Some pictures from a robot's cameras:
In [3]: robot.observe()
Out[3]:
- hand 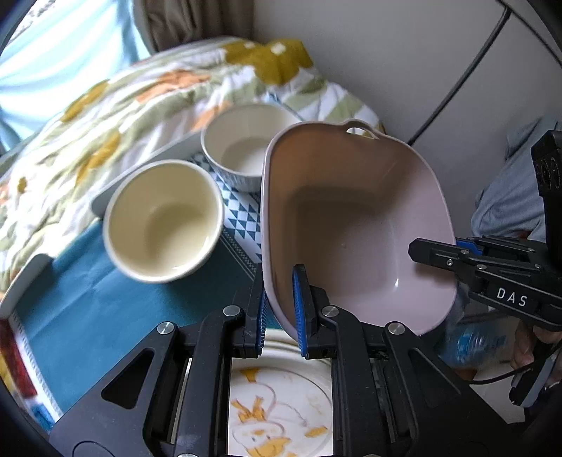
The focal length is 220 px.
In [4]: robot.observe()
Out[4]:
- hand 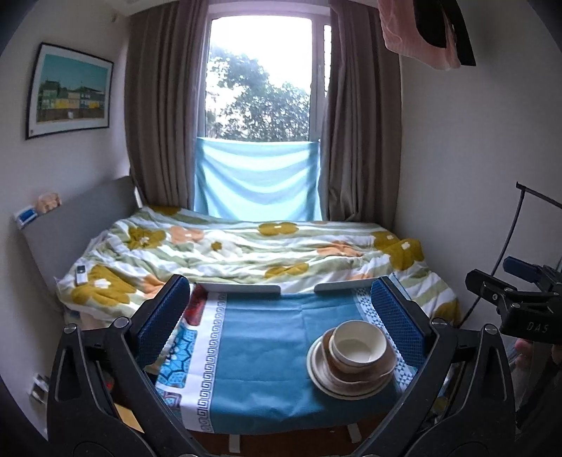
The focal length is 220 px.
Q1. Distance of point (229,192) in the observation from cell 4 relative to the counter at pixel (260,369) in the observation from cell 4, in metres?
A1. 1.511

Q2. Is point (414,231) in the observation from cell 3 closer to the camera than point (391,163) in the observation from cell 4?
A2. Yes.

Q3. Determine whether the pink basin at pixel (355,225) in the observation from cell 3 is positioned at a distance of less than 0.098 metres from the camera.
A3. No.

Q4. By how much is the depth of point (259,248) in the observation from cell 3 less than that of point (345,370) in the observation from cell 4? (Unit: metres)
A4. 0.091

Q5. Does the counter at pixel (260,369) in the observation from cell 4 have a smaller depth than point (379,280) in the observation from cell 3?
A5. No.

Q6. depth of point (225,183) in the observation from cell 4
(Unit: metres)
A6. 1.738

